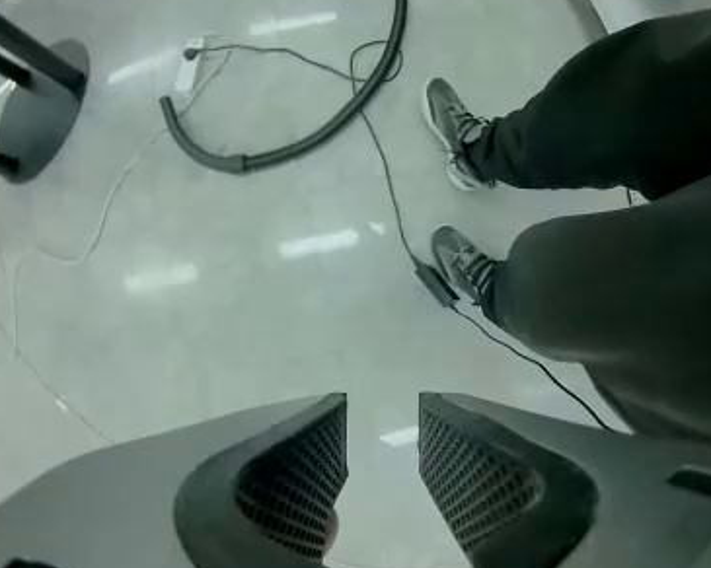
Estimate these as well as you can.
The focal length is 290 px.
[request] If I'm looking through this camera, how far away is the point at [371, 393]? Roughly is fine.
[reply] about 78 centimeters
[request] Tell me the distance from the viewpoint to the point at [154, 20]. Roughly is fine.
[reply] about 67 centimeters
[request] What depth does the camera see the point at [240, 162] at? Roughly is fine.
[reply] about 68 centimeters
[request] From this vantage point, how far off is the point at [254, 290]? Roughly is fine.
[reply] about 75 centimeters
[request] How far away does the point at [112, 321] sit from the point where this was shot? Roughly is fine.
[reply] about 76 centimeters
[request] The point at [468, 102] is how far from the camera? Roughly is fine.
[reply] about 70 centimeters
